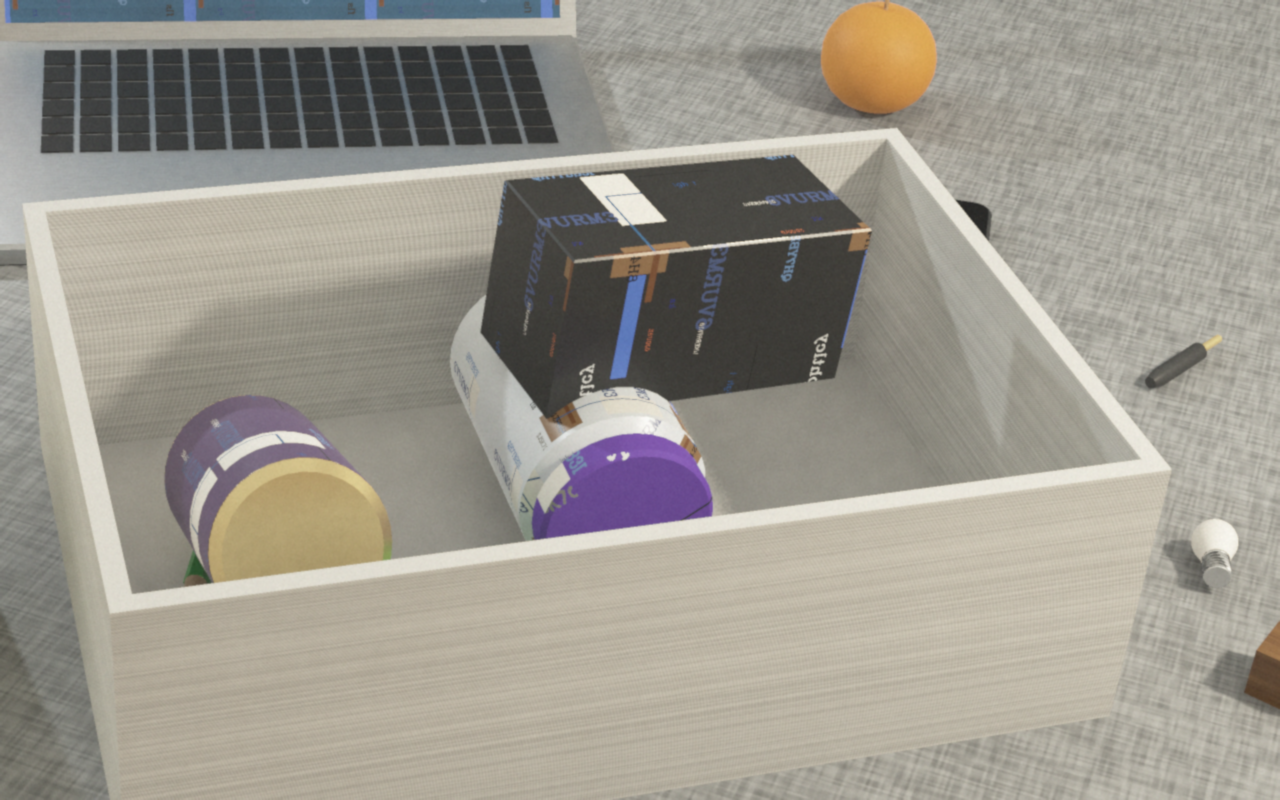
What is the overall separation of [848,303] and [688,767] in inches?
8.07

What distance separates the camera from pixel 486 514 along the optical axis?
40.17 inches

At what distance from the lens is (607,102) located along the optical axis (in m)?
1.337

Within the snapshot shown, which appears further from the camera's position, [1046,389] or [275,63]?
[275,63]

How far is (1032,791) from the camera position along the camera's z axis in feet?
2.992

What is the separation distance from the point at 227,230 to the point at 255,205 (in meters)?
0.016

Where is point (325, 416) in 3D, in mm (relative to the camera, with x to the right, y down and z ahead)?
(-138, 7, 1067)

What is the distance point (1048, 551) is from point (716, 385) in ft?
0.518

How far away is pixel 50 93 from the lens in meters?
1.269

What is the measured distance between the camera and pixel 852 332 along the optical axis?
3.712 ft

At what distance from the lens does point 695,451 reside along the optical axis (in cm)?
94.9

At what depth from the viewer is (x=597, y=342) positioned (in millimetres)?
929

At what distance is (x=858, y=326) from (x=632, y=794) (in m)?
0.315

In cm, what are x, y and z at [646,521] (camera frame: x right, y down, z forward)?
(0.2, 4.7, 93.6)

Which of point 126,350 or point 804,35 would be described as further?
point 804,35

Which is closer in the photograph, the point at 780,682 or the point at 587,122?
the point at 780,682

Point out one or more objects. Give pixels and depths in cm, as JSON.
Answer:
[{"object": "can", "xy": [269, 494], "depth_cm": 85.4}, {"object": "plug", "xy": [1180, 363], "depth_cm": 114.9}]

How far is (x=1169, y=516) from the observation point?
41.81 inches
